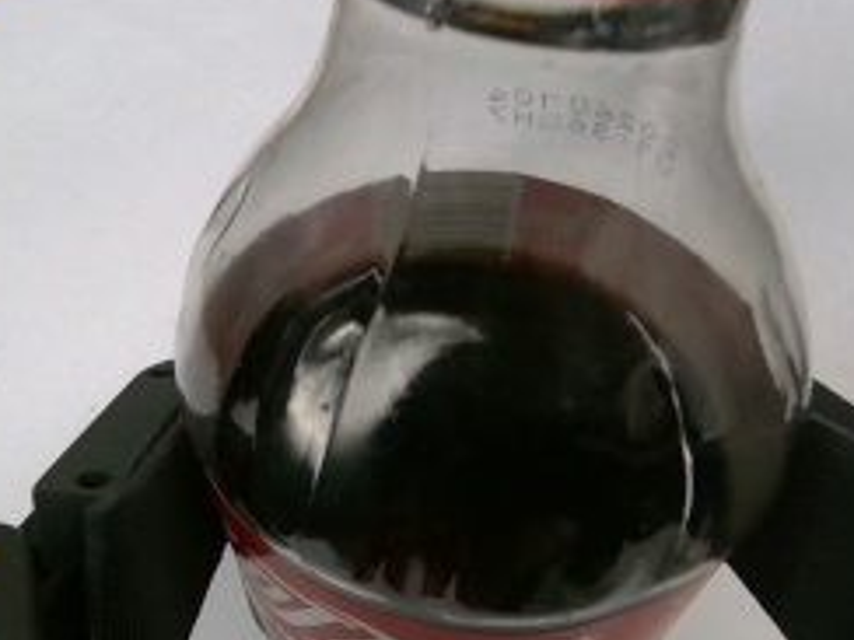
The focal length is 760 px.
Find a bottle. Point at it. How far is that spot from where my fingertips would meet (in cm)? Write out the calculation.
Where the fingertips would meet: pixel (480, 409), depth: about 11.2 cm
Bottle: pixel (491, 375), depth: about 6.6 cm
Forward = object depth - fingertip depth = 6.6 - 11.2 = -4.6 cm
Right of the fingertips: about -0.3 cm
Down from the fingertips: about -0.4 cm
Total distance = sqrt(forward^2 + right^2 + down^2) = sqrt((-4.6)^2 + (-0.3)^2 + (-0.4)^2) = 4.6 cm
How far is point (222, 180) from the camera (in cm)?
27.9
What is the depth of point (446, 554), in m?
0.068
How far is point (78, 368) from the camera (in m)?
0.228
